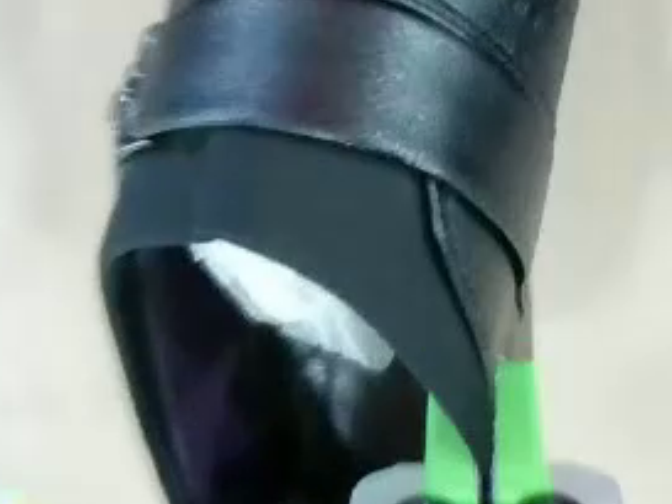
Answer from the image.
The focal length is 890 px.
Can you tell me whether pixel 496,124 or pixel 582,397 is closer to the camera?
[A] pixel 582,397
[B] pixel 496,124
[B]

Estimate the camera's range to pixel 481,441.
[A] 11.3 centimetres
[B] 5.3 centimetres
[A]

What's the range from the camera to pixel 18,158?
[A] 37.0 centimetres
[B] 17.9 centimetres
[A]

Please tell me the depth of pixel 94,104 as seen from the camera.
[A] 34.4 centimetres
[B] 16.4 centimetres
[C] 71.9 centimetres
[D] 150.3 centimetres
[A]

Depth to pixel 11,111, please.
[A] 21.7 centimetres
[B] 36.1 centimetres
[B]

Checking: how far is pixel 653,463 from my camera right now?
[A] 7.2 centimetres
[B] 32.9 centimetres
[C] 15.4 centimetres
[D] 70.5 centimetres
[B]

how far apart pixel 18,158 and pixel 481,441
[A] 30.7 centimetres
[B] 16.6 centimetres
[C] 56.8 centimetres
[A]

